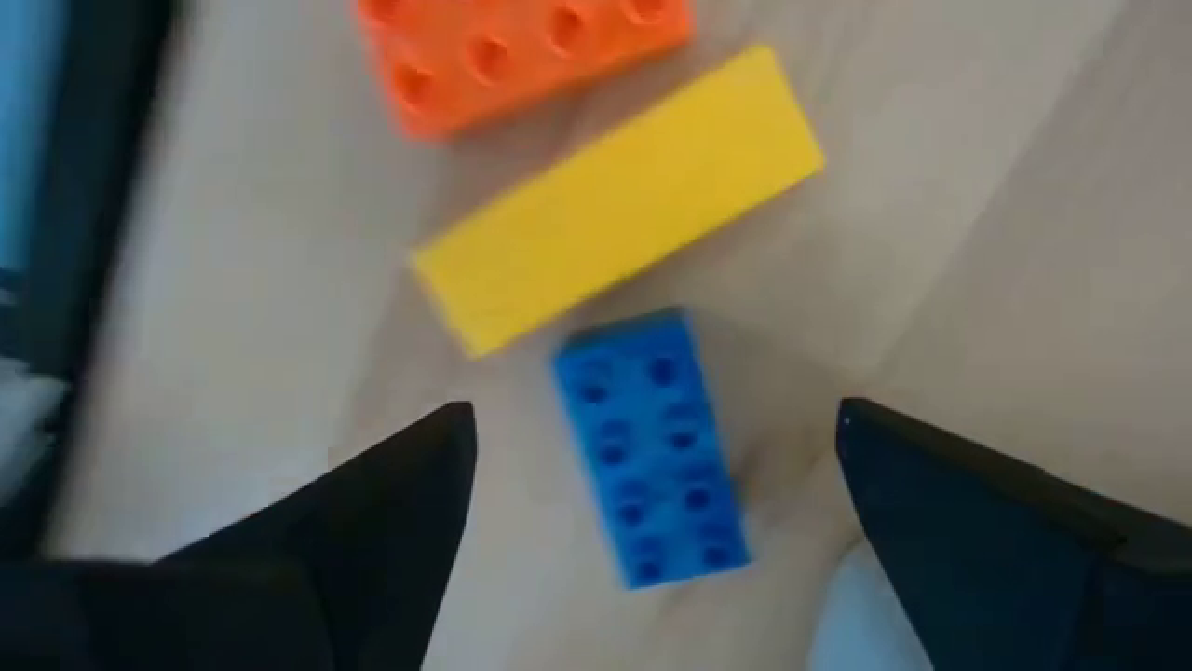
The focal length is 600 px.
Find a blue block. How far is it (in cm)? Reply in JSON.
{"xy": [626, 364], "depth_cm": 12.4}
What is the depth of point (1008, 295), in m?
0.136
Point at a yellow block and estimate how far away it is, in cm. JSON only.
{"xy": [717, 148], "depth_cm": 11.1}
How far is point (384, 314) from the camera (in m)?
0.144
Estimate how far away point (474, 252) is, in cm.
11.6
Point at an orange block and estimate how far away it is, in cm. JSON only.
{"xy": [477, 56], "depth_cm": 10.8}
